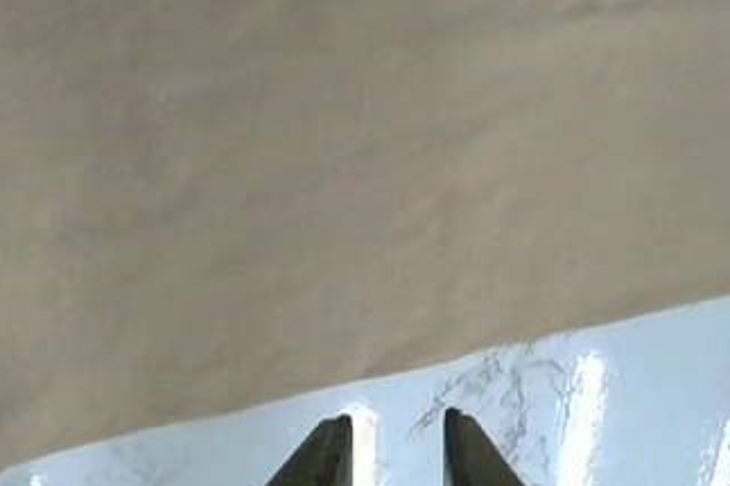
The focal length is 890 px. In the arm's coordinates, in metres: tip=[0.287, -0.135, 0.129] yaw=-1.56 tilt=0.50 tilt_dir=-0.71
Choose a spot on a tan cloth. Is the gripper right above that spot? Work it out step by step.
Tan cloth: at (197, 93)
Spot straight below the gripper: (253, 190)
Error right in the image ≈ -0.013 m
Error up in the image ≈ 0.028 m
Image right, in the arm's axes = (cos(yaw), sin(yaw)) = (cos(-1.56), sin(-1.56)) = (0.011, -1.000)
Image up, in the arm's axes = (-sin(yaw), cos(yaw)) = (1.000, 0.011)
Move = error right · image right + error up · image up = -0.013 · (0.011, -1.000) + 0.028 · (1.000, 0.011) = (0.028, 0.013) m
New position = tip + move = (0.287, -0.135) + (0.028, 0.013) = (0.315, -0.122) m
Distance to move = √(0.028² + 0.013²) = 0.031 m
Lined up (within 0.02 m)? 0.031 ≥ 0.02, so no
